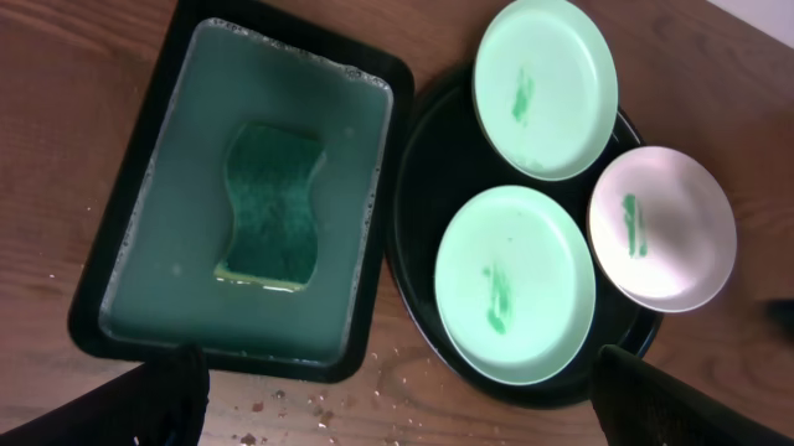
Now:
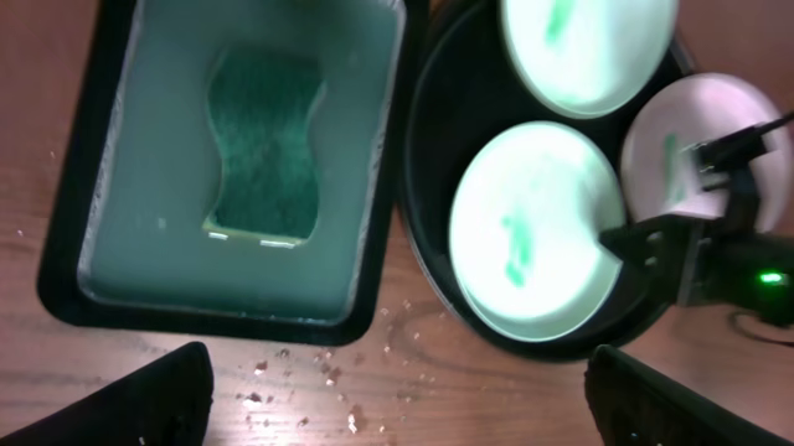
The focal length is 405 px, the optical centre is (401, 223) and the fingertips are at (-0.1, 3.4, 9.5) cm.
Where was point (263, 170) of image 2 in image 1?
[270, 223]
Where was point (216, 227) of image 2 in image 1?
[226, 272]
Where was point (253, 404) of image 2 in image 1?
[248, 445]
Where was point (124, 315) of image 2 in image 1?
[138, 349]
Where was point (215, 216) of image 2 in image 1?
[226, 262]
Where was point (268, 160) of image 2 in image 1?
[275, 215]
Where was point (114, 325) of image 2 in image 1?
[129, 357]
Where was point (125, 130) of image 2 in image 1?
[154, 190]
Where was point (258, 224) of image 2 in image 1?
[264, 270]
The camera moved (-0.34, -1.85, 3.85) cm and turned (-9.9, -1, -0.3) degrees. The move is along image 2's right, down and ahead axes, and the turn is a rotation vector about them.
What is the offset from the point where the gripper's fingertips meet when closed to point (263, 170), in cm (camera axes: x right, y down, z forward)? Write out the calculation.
Same point in image 1: (270, 223)
Lens distortion: small
Corrected for the turn = (270, 223) rotated by (9.9, 1, 0.3) degrees = (276, 152)
Disparity in y = 152 - 170 = -18 px
Pixels from centre = 152 - 223 = -71 px
Depth = (focal length * move down - pixels from centre * move ahead) / disparity = (405 * (-1.85) - (-71) * 3.85) / (-18) = (-749.25 - (-273.35)) / (-18) = -475.9 / (-18) = 26.4 cm
Right of the camera = (x - centre x) * depth / focal length = (263 - 401) * 26.4 / 405 = -9.0 cm
Down from the camera = (y - centre y) * depth / focal length = (170 - 223) * 26.4 / 405 = -3.5 cm
Offset = (right, down, depth) - fingertips = (-9.0, -3.5, 26.4) - (-0.1, 3.4, 9.5) = (-8.9, -6.9, 16.9) cm
Between the fingers? no
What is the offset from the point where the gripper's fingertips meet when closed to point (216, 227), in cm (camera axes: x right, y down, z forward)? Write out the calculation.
Same point in image 1: (226, 272)
Lens distortion: small
Corrected for the turn = (226, 272) rotated by (9.9, 1, 0.3) degrees = (235, 201)
Disparity in y = 201 - 227 = -26 px
Pixels from centre = 201 - 223 = -22 px
Depth = (focal length * move down - pixels from centre * move ahead) / disparity = (405 * (-1.85) - (-22) * 3.85) / (-26) = (-749.25 - (-84.7)) / (-26) = -664.55 / (-26) = 25.6 cm
Right of the camera = (x - centre x) * depth / focal length = (216 - 401) * 25.6 / 405 = -11.7 cm
Down from the camera = (y - centre y) * depth / focal length = (227 - 223) * 25.6 / 405 = 0.3 cm
Offset = (right, down, depth) - fingertips = (-11.7, 0.3, 25.6) - (-0.1, 3.4, 9.5) = (-11.6, -3.1, 16.1) cm
Between the fingers? no
